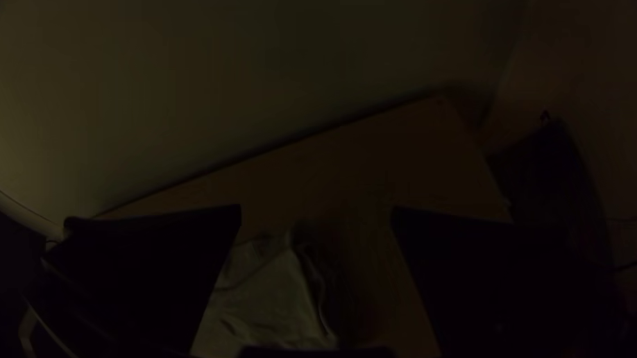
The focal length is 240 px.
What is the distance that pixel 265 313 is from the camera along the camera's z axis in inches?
13.27

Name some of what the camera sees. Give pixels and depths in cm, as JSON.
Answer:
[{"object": "t-shirt", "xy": [269, 304], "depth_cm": 34.0}]

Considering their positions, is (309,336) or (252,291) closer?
(309,336)

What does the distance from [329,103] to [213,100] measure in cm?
20.7

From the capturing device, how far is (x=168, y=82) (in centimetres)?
27.9

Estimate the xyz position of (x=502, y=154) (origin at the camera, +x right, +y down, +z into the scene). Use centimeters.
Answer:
(99.6, -10.0, 101.0)

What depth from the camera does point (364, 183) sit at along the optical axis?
15.19 inches

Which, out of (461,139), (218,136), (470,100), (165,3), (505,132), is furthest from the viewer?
(505,132)

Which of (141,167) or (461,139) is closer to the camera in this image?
(461,139)

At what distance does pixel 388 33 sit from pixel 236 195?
390 mm

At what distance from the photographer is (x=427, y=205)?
346 millimetres

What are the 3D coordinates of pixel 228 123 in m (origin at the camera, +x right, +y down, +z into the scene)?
(-0.161, -0.097, 0.398)

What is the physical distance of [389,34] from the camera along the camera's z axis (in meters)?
0.305

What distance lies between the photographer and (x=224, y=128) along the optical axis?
1.331ft

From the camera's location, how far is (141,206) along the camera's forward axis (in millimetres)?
505

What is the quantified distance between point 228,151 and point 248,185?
0.093 m

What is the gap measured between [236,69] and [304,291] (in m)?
0.344

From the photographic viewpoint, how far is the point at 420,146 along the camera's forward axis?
1.253 ft
